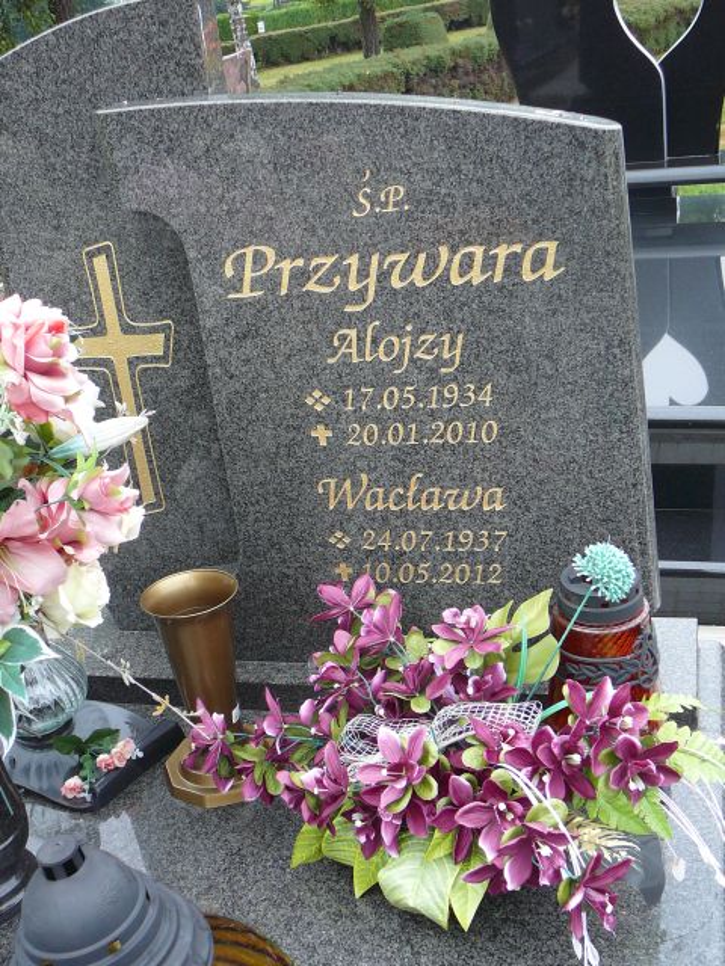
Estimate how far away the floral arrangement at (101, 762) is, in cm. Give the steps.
Endpoints: (58, 752), (143, 752)
Real span ≈ 11.5 cm
Span in the image = 143 − 58 = 85 px
Focal length ≈ 1200 px
Distance from the camera = focal length × real span ÷ span in the image = 1200 × 11.5 ÷ 85 = 162.4 cm
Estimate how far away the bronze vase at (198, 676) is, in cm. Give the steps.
Endpoints: (191, 568), (195, 805)
Real span ≈ 32.1 cm
Span in the image = √((195 − 191)² + (805 − 568)²) = 237 px
Distance from the camera = focal length × real span ÷ span in the image = 1200 × 32.1 ÷ 237 = 162.5 cm
